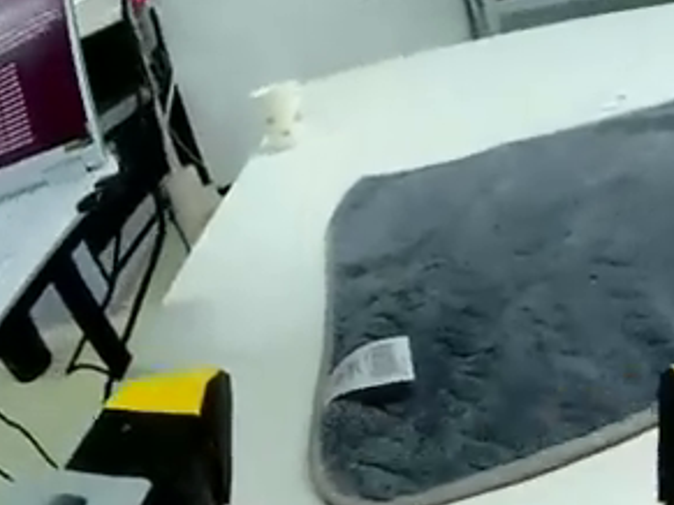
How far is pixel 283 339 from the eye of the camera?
1.046ft

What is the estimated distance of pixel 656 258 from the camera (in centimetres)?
24.5

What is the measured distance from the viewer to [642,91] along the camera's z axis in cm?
47.8

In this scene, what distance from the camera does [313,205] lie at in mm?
483

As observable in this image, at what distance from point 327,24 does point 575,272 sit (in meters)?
2.581

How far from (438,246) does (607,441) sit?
0.188 meters

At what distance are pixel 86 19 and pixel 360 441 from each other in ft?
12.063

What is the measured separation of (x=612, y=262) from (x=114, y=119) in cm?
238.9

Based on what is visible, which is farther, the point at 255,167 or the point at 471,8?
the point at 471,8

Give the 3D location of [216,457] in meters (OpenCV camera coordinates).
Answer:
(-0.029, 0.047, 0.102)

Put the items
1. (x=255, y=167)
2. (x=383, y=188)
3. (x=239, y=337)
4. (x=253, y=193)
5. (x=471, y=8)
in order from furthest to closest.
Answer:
(x=471, y=8)
(x=255, y=167)
(x=253, y=193)
(x=383, y=188)
(x=239, y=337)

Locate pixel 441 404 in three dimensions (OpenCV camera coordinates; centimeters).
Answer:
(4.6, 7.3, 22.3)

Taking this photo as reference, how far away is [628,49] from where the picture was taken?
0.635m

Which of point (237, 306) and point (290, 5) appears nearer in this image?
point (237, 306)

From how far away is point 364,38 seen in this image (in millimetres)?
2542

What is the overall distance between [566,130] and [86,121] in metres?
0.413

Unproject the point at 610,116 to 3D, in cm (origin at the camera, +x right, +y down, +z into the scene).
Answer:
(27.3, -13.1, 42.4)

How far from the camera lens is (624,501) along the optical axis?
0.153m

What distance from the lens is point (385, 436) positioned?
218 mm

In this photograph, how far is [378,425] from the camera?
0.224 metres

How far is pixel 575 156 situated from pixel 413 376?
0.258 metres

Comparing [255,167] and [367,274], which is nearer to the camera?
[367,274]

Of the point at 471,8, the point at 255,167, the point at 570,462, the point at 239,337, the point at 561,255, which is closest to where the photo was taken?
the point at 570,462
